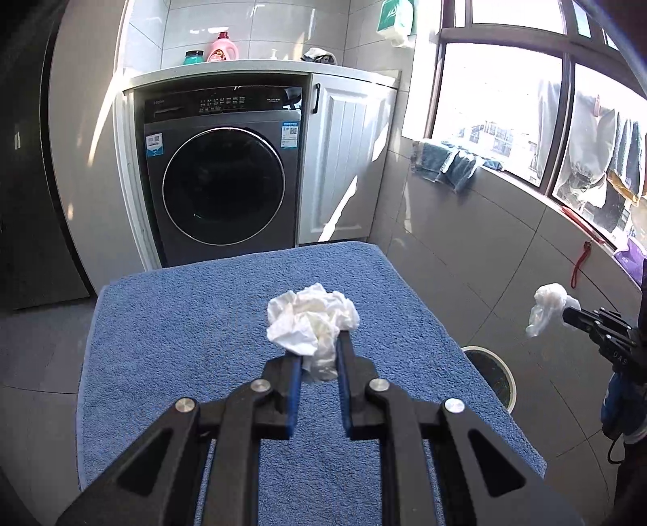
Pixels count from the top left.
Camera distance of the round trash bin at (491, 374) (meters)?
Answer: Approx. 0.570 m
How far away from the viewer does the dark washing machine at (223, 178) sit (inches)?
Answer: Approx. 32.5 in
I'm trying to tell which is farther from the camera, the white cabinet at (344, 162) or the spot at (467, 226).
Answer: The white cabinet at (344, 162)
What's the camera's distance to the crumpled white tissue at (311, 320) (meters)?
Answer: Approx. 0.116 m
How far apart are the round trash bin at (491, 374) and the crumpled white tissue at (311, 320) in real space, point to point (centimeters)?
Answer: Approx. 74.9 cm
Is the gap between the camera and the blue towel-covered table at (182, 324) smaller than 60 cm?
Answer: Yes
